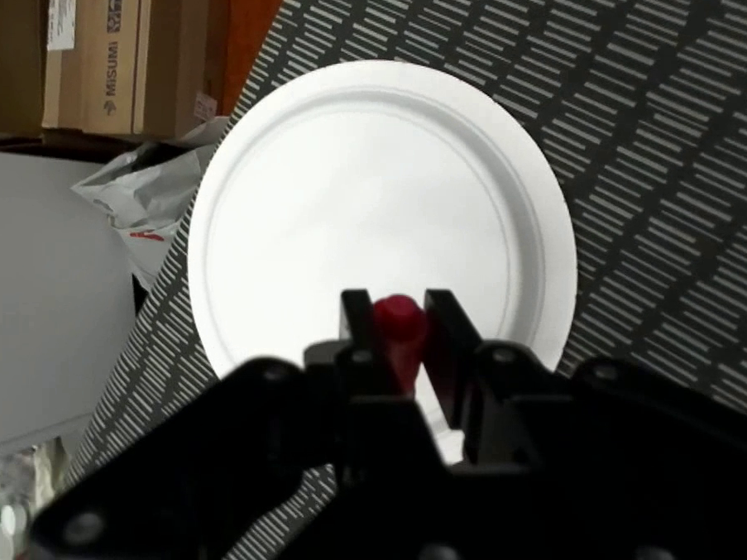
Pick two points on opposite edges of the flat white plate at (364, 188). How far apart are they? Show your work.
Physical span ~ 25.0 cm
Opposite edges: (191, 221), (568, 211)
Span in the image = sqrt((568 - 191)**2 + (221 - 211)**2) = 377 px
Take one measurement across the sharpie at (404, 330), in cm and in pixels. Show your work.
Physical span ~ 2.1 cm
Opposite edges: (392, 295), (418, 371)
Span in the image = sqrt((418 - 392)**2 + (371 - 295)**2) = 80 px
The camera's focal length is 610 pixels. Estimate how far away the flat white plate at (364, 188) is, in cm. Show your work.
Distance = focal length * physical span / span in the image = 610 * 25.0 / 377 = 40.5 cm
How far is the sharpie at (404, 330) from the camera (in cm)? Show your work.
Distance = focal length * physical span / span in the image = 610 * 2.1 / 80 = 16.0 cm
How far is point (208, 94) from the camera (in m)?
1.050
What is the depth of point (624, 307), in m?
0.314
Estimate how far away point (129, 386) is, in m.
0.485
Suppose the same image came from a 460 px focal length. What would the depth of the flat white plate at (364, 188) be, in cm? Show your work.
Distance = focal length * physical span / span in the image = 460 * 25.0 / 377 = 30.5 cm
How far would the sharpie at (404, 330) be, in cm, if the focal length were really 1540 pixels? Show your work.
Distance = focal length * physical span / span in the image = 1540 * 2.1 / 80 = 40.4 cm
